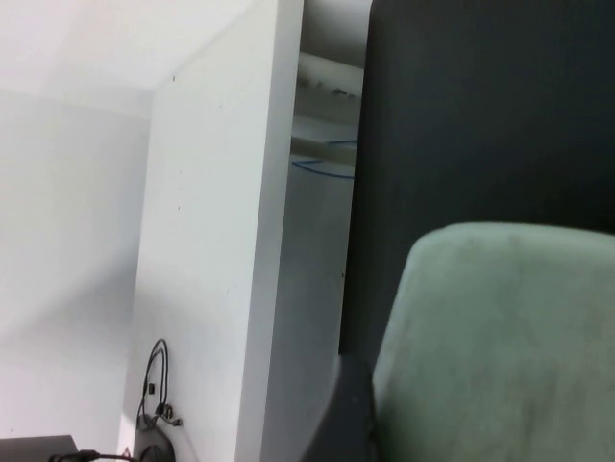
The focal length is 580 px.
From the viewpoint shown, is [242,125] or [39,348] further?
[39,348]

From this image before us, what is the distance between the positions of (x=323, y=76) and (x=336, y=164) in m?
0.18

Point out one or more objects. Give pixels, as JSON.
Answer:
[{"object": "cup", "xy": [500, 347]}]

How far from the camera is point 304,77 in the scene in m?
0.66

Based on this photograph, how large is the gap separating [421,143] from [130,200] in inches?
21.41

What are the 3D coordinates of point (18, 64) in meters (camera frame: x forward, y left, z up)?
(0.760, 0.365, 0.227)

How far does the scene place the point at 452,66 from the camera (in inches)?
19.36

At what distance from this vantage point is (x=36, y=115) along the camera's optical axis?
0.84 metres

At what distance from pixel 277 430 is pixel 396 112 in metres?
0.45

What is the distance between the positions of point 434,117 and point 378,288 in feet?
0.55

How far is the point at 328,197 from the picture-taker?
82.9cm

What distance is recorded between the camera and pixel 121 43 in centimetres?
73.5

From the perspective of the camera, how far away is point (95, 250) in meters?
0.88

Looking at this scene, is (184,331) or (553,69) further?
(184,331)

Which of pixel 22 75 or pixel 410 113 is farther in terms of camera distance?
pixel 22 75

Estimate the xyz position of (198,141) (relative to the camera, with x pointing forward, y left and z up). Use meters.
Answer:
(0.753, 0.132, 0.125)

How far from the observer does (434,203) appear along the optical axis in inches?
19.54

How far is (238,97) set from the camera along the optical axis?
653mm
